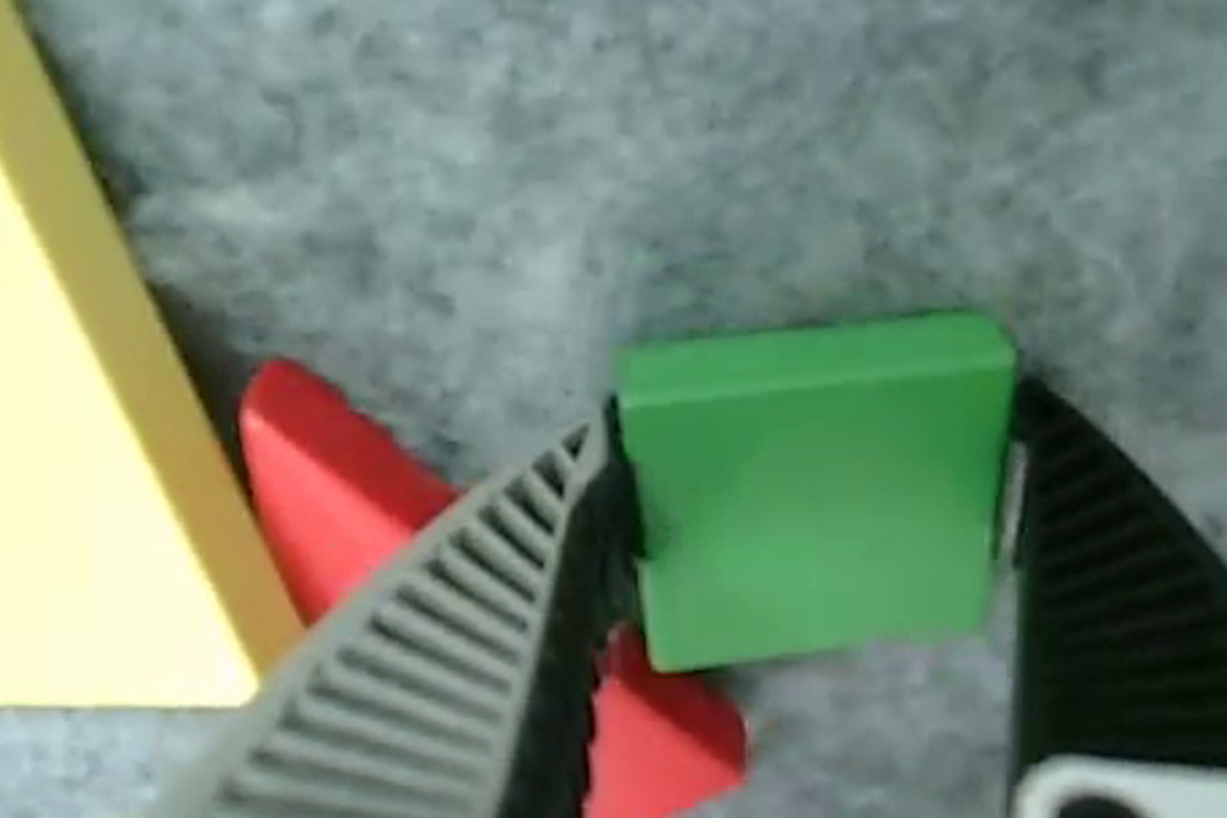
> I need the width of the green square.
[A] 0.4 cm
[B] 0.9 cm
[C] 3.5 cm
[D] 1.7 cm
C
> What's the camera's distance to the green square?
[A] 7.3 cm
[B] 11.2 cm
B
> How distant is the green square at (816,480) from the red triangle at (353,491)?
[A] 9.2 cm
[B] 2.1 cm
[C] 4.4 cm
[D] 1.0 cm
C
